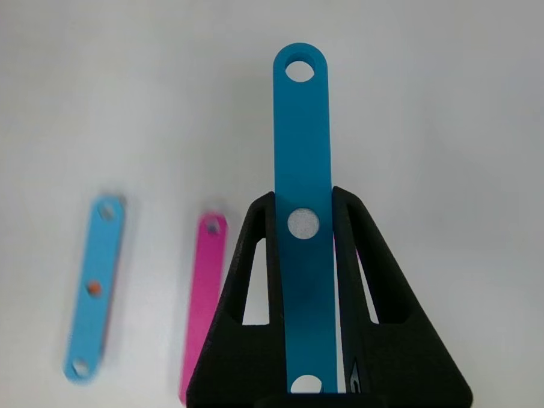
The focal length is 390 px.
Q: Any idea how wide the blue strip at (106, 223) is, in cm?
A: 2.1 centimetres, roughly.
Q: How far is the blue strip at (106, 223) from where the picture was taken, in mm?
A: 254 millimetres from the camera.
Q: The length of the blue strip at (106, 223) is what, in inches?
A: About 4.8 inches.
